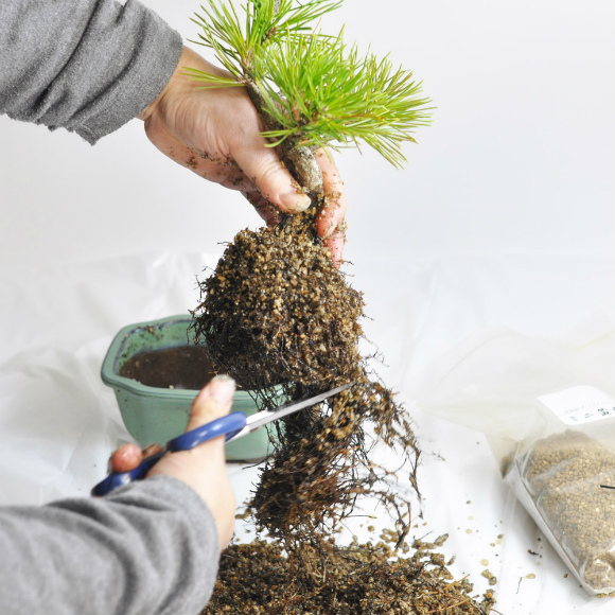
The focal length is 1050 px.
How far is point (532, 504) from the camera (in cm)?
79.7
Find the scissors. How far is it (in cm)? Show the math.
Location: (209, 433)
Edge pixels: (92, 490), (349, 384)
Apparent span = √((349 − 92)² + (490 − 384)²) = 278 px
Actual span ≈ 14.9 cm
Distance from the camera = focal length × actual span / apparent span = 1050 × 14.9 / 278 = 56.3 cm
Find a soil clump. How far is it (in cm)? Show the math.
Location: (294, 359)
Edge pixels: (256, 232), (348, 515)
Apparent span = √((348 − 256)² + (515 − 232)²) = 298 px
Actual span ≈ 19.1 cm
Distance from the camera = focal length × actual span / apparent span = 1050 × 19.1 / 298 = 67.3 cm
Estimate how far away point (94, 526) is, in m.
0.508
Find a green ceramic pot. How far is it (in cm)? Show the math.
Location: (167, 402)
Edge pixels: (111, 343), (262, 459)
Apparent span = √((262 − 111)² + (459 − 343)²) = 190 px
Actual span ≈ 15.1 cm
Distance from the camera = focal length × actual span / apparent span = 1050 × 15.1 / 190 = 83.4 cm
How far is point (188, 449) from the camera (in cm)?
55.7
